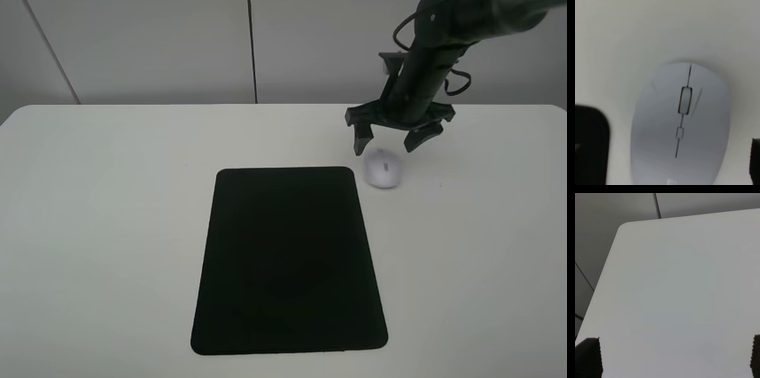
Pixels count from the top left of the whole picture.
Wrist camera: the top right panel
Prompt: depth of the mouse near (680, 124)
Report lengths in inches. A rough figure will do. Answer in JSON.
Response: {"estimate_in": 6}

